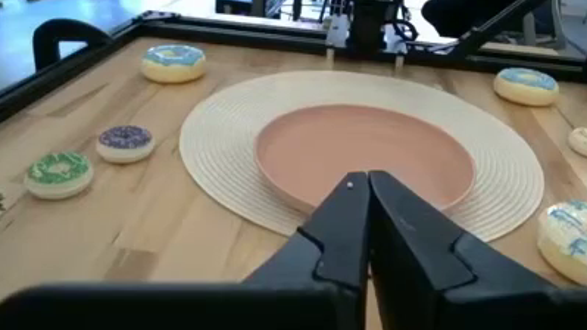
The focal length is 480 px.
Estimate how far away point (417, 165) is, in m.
0.44
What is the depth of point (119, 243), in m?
0.33
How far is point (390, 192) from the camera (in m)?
0.09
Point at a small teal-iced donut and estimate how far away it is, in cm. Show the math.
Position in the image: (174, 62)
Endpoints: (141, 64), (203, 64)
Span in the image = 203 - 141 = 62 px
True span: about 7.5 cm
Distance = focal length * true span / span in the image = 480 * 7.5 / 62 = 58.1 cm
